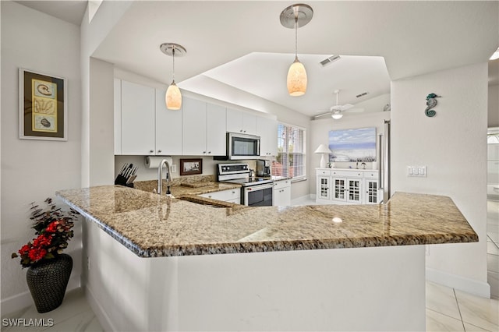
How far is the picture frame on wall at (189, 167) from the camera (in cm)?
328.3
